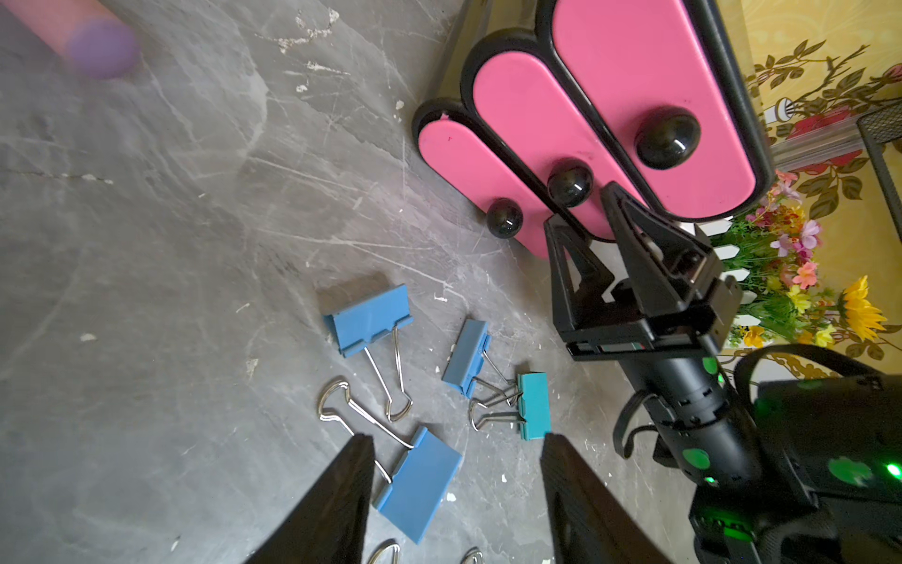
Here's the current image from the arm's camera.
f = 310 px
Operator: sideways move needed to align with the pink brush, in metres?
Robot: Compared with the fingertips, the pink brush sits off to the side by 0.140 m to the left.
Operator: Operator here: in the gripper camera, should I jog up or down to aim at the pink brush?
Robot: In my own camera frame, to point at the pink brush I have to go up.
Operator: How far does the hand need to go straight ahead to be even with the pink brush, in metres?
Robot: The forward offset of the pink brush from the gripper's fingertips along the gripper's axis is 0.089 m.
